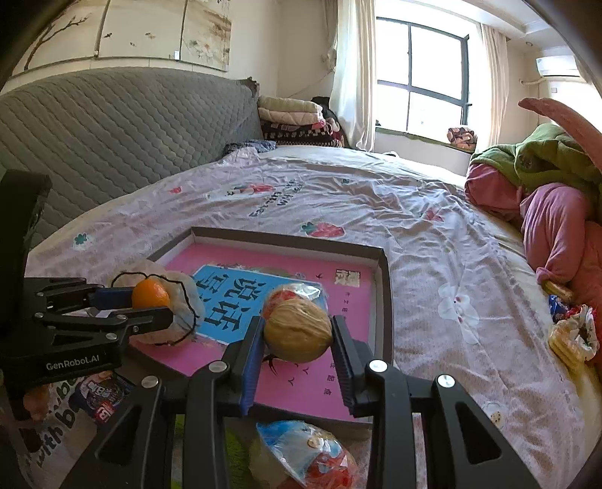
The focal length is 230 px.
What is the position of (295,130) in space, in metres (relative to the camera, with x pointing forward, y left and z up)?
(1.625, 0.026, 1.060)

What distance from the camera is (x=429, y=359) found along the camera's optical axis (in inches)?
6.95

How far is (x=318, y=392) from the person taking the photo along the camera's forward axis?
15.6 cm

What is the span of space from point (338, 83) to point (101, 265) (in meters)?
2.66

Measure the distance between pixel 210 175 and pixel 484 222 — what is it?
2.802 ft

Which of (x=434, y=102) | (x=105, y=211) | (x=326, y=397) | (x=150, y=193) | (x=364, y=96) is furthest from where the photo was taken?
(x=434, y=102)

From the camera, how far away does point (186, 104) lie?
84.4 centimetres

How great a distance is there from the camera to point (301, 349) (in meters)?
0.10

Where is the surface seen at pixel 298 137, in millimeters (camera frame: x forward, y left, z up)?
(1661, 8, 1007)

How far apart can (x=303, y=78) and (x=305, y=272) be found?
2.74 meters

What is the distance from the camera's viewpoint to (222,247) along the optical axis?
0.34 m

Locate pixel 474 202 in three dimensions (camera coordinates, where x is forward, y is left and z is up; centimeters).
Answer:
(61.5, -61.1, 21.2)

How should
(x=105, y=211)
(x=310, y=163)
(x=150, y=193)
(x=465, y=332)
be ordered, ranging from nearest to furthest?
(x=465, y=332)
(x=105, y=211)
(x=150, y=193)
(x=310, y=163)

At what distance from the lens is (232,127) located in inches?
48.61

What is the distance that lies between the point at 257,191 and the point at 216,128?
881mm

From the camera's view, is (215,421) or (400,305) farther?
(400,305)

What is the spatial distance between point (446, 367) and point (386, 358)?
72 mm

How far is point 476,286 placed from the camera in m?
0.27

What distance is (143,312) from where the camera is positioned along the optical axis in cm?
13.5

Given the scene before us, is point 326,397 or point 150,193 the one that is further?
point 150,193

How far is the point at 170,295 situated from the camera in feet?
0.67

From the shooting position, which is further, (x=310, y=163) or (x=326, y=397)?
(x=310, y=163)

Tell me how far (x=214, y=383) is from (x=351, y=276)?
0.24 meters
